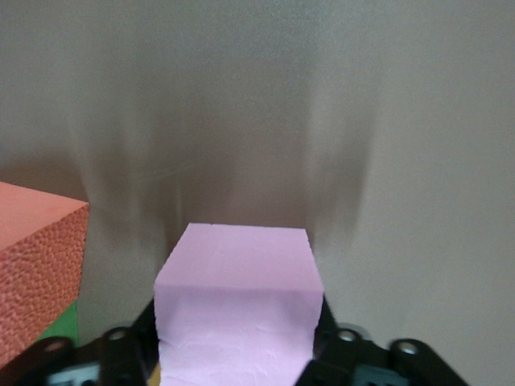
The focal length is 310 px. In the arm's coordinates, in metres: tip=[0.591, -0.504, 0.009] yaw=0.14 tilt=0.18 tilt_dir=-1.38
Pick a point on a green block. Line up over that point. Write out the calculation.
Green block: at (65, 326)
Going straight down, the gripper lands at: (240, 314)
Gap right in the picture ≈ -0.097 m
Gap up in the picture ≈ -0.010 m
Picture right, in the arm's axes = (cos(yaw), sin(yaw)) = (cos(0.14), sin(0.14)) = (0.990, 0.140)
Picture up, in the arm's axes = (-sin(yaw), cos(yaw)) = (-0.140, 0.990)
Move = gap right × picture right + gap up × picture up = -0.097 × (0.990, 0.140) + (-0.010) × (-0.140, 0.990) = (-0.095, -0.023) m
New position = tip + move = (0.591, -0.504) + (-0.095, -0.023) = (0.496, -0.527) m
Distance to move = √((-0.095)² + (-0.023)²) = 0.098 m
Lined up already (within 0.02 m)? 0.098 ≥ 0.02, so no
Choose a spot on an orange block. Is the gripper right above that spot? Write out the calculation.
Orange block: at (43, 225)
Going straight down, the gripper lands at: (240, 314)
Gap right in the picture ≈ -0.082 m
Gap up in the picture ≈ 0.058 m
Picture right, in the arm's axes = (cos(yaw), sin(yaw)) = (cos(0.14), sin(0.14)) = (0.990, 0.140)
Picture up, in the arm's axes = (-sin(yaw), cos(yaw)) = (-0.140, 0.990)
Move = gap right × picture right + gap up × picture up = -0.082 × (0.990, 0.140) + 0.058 × (-0.140, 0.990) = (-0.089, 0.046) m
New position = tip + move = (0.591, -0.504) + (-0.089, 0.046) = (0.502, -0.458) m
Distance to move = √((-0.089)² + 0.046²) = 0.100 m
Lined up (within 0.02 m)? 0.100 ≥ 0.02, so no
